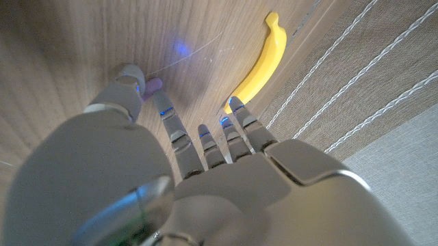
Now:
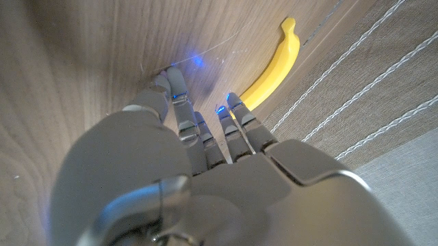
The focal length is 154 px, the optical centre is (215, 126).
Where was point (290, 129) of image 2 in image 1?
[289, 118]
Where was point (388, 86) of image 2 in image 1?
[383, 68]
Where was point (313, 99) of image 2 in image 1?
[310, 87]
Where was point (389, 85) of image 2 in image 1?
[384, 66]
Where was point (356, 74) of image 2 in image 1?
[351, 59]
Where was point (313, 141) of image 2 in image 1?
[312, 129]
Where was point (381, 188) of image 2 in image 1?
[381, 170]
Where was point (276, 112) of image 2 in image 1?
[272, 102]
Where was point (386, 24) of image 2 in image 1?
[378, 6]
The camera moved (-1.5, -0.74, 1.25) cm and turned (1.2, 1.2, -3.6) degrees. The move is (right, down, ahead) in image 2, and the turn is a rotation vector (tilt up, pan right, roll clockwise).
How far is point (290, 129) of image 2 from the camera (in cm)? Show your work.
In image 1: (289, 118)
Lens distortion: small
Corrected for the turn = (289, 118) rotated by (-1.2, -1.2, 3.6) degrees = (285, 126)
Parallax in x = 285 - 290 = -5 px, too small to triangulate
Depth by eye: about 61.3 cm
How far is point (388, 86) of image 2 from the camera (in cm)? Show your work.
In image 1: (383, 68)
Lens distortion: small, but non-square pixels can throw off triangulation
Depth by eye: about 42.4 cm
